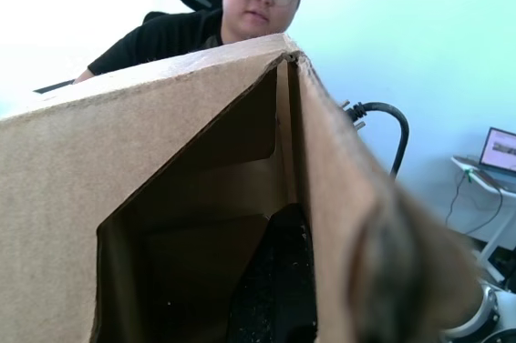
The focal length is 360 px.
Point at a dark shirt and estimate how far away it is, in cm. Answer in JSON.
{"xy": [180, 34], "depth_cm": 91.4}
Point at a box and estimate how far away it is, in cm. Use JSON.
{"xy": [130, 193], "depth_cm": 5.5}
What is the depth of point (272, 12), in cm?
85.6
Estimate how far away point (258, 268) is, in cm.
6.7
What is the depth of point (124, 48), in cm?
92.1
